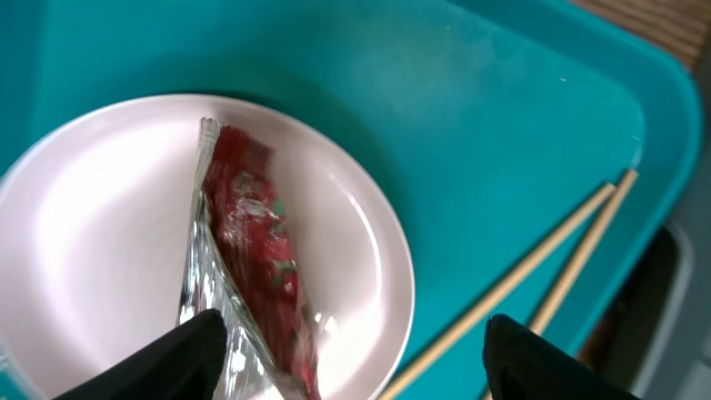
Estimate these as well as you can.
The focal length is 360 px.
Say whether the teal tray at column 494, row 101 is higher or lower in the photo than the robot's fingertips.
In the photo, the teal tray at column 494, row 101 appears higher than the robot's fingertips.
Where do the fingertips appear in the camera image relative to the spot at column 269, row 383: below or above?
The fingertips appear above the spot at column 269, row 383 in the camera image.
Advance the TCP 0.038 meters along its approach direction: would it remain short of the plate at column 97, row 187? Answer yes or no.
Yes.
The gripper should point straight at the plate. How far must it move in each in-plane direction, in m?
Move 0.111 meters to the left and 0.010 meters up to align with the plate.
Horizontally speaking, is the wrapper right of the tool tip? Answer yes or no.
No.
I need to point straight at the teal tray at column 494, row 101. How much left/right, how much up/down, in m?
0.064 meters to the right and 0.040 meters up, roughly.
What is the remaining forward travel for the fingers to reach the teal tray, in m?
0.099 meters or so.
